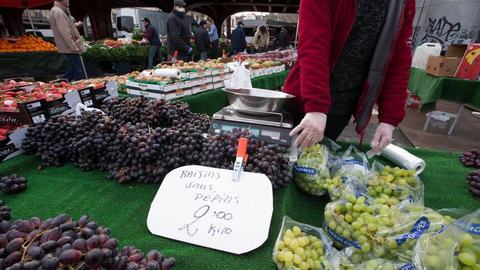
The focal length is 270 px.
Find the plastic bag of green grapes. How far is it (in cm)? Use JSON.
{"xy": [405, 229], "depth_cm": 58.3}
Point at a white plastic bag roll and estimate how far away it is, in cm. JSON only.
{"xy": [403, 158], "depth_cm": 101.6}
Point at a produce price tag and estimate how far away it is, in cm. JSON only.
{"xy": [212, 209], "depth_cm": 68.1}
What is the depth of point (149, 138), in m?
0.80
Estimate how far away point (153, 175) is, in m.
0.82
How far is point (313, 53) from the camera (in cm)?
82.5
